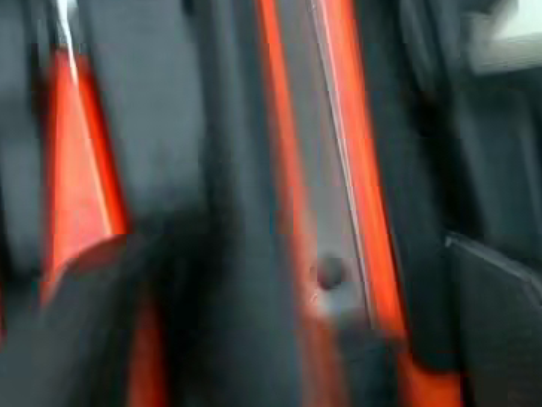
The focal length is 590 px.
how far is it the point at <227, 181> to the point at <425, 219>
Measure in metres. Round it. 0.03m
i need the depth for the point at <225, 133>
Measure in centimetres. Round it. 10cm
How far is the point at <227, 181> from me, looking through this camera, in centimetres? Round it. 10cm
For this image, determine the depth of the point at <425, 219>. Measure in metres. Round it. 0.10m
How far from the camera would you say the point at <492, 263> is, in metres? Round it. 0.08m
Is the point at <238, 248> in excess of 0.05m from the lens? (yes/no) Yes
